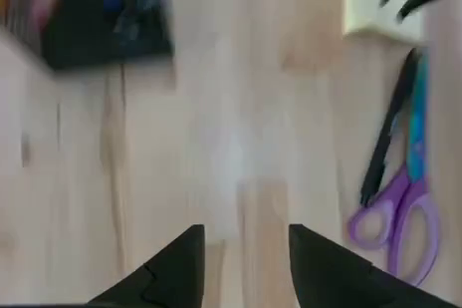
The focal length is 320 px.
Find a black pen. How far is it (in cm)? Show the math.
Pixel: (401, 94)
Edges: (364, 205), (416, 50)
Apparent size = sqrt((416 - 364)^2 + (205 - 50)^2) = 163 px
Physical size: about 14.3 cm
Depth = focal length * physical size / apparent size = 320 * 14.3 / 163 = 28.1 cm
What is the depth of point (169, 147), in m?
0.269
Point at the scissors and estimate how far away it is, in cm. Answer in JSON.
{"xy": [404, 195], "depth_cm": 26.9}
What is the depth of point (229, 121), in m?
0.271
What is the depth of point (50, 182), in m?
0.264
